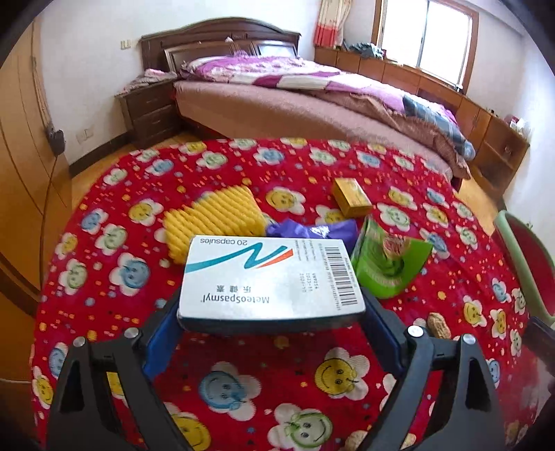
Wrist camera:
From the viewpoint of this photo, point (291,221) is 6.0 inches away.
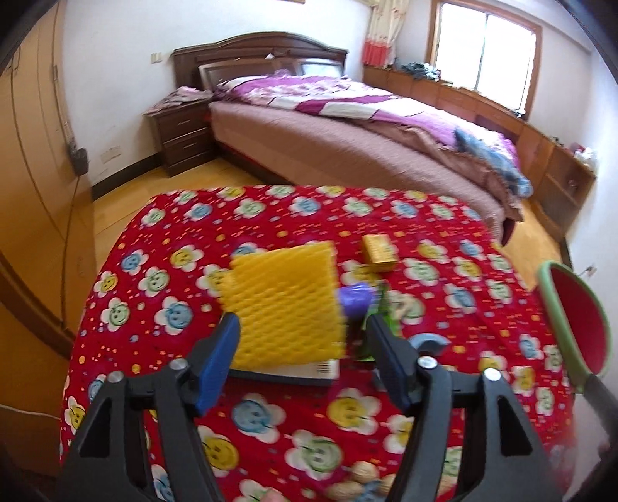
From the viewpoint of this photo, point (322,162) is 37.1 inches away.
